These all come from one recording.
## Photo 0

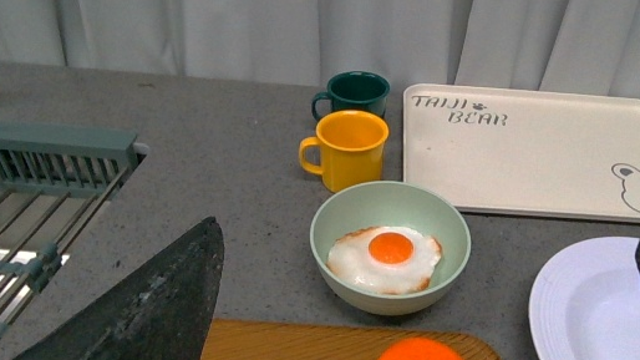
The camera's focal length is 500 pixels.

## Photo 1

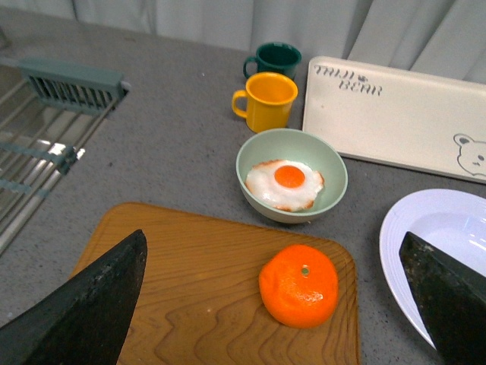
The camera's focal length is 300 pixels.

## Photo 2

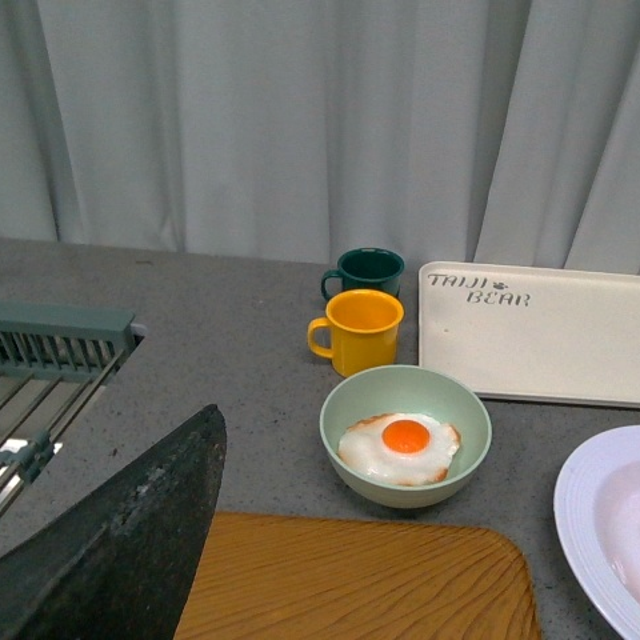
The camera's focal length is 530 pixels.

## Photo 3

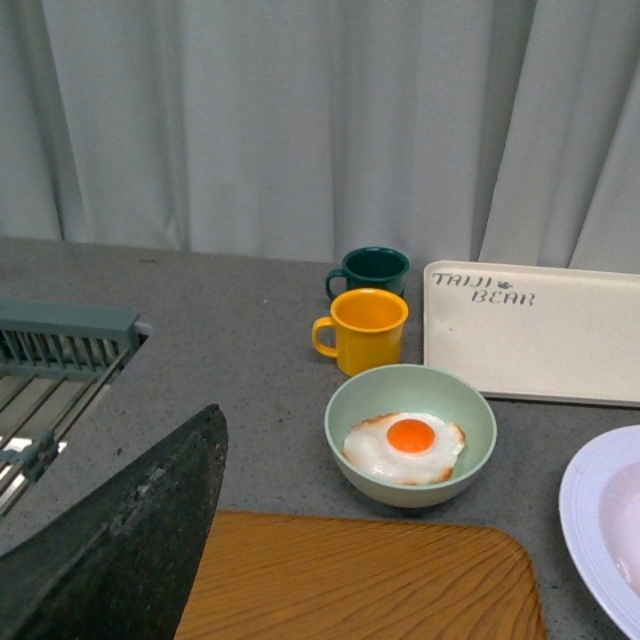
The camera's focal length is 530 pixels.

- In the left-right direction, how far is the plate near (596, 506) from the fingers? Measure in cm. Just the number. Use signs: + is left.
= -14.0
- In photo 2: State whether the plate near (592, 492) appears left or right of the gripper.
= right
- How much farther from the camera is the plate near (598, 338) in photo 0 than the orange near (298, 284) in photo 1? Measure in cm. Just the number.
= 13.6
